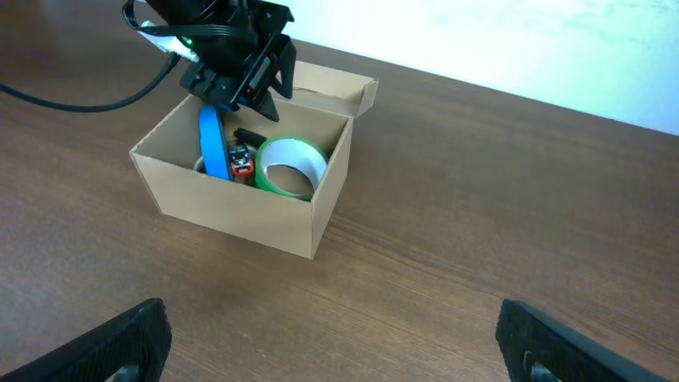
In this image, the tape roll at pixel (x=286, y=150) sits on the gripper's left.
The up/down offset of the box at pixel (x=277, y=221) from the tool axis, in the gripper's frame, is 9.5 cm down.
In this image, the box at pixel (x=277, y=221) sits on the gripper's left.
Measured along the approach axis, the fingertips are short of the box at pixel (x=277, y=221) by 21.9 cm.
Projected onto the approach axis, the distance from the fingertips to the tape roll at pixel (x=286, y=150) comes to 32.7 cm.
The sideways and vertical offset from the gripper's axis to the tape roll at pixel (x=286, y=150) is 6.2 cm to the left and 5.8 cm down.
